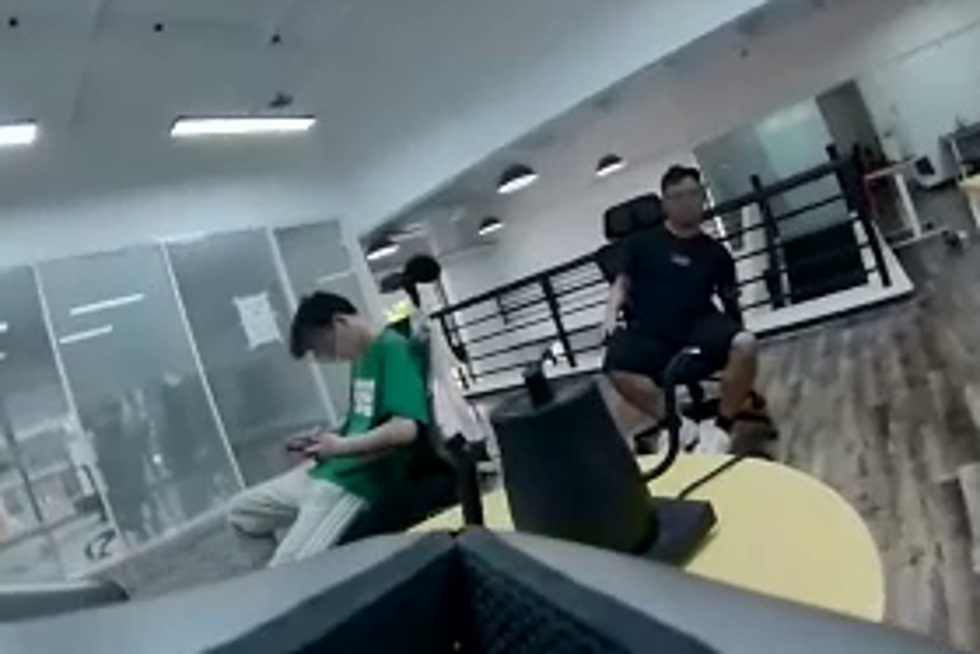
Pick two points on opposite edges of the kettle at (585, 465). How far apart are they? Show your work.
Actual size ~ 11.9 cm
Opposite edges: (507, 485), (632, 454)
Size in pixels = sqrt((632 - 507)**2 + (485 - 454)**2) = 129 px
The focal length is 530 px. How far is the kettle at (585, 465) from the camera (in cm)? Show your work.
Distance from the camera = focal length * actual size / size in pixels = 530 * 11.9 / 129 = 48.9 cm
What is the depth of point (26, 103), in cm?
350.6
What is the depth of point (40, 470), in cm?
319.9
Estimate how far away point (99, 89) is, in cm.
376.9
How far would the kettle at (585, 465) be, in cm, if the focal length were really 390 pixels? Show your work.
Distance from the camera = focal length * actual size / size in pixels = 390 * 11.9 / 129 = 36.0 cm
